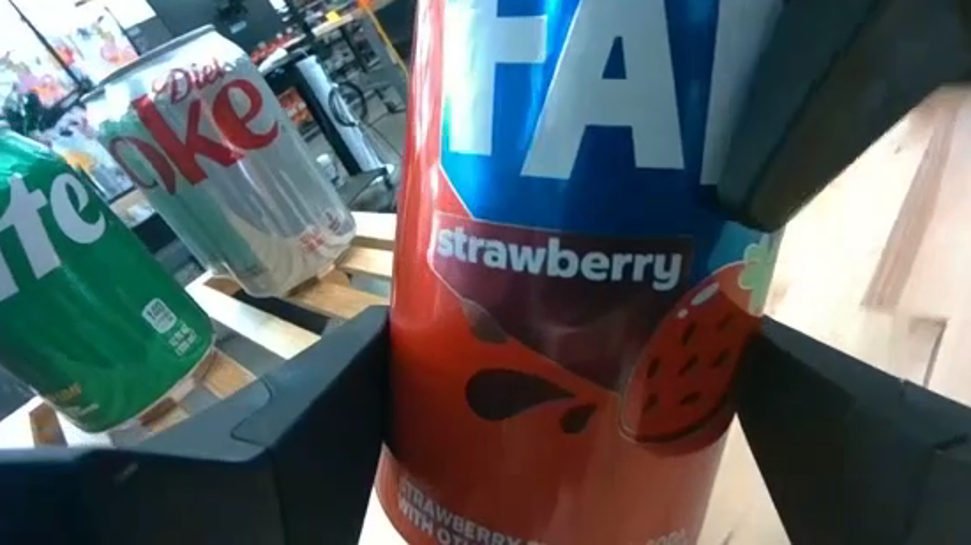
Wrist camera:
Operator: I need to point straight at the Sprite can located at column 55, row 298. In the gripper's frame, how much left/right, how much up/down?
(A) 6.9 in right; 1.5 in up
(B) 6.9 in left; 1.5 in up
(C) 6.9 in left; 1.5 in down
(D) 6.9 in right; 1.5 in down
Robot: (C)
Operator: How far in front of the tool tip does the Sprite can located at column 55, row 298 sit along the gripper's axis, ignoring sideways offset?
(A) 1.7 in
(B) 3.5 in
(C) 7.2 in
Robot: (B)
